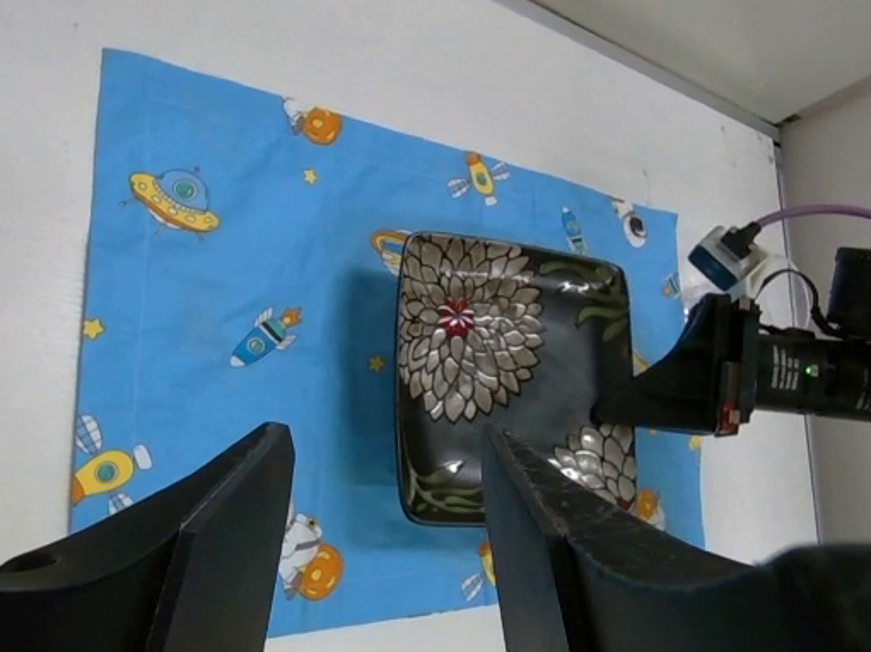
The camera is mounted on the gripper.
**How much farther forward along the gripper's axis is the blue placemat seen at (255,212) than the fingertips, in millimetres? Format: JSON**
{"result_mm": 275}

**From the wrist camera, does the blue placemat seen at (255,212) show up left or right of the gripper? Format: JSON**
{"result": "left"}

